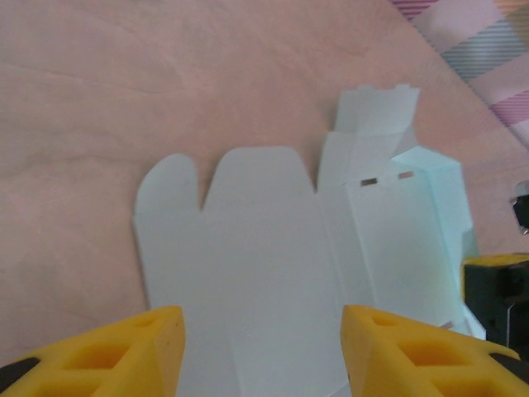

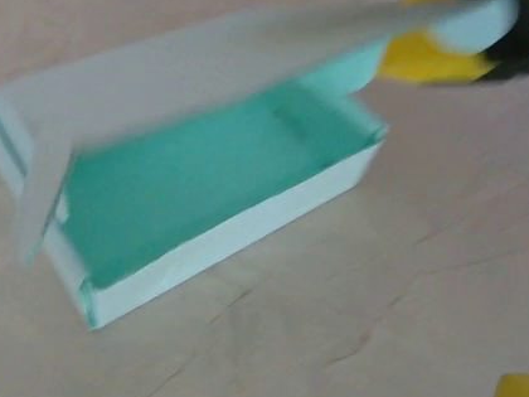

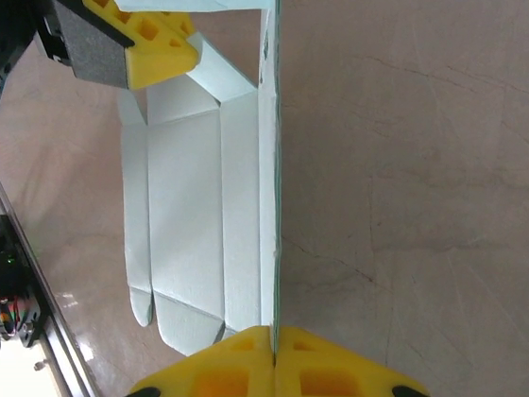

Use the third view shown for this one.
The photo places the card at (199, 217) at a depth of 11 inches.
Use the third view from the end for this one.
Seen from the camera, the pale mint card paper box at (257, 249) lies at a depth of 8 inches.
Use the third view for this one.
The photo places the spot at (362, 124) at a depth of 9 inches.
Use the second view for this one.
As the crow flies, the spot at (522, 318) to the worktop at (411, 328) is 2 inches.
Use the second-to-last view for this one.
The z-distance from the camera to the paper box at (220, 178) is 10 inches.
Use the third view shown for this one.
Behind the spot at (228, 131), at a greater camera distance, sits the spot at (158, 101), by 2 inches.
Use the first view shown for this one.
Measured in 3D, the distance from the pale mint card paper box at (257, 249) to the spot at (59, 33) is 7 inches.
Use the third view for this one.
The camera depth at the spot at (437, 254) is 7 inches.
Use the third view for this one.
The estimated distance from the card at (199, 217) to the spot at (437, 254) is 6 inches.
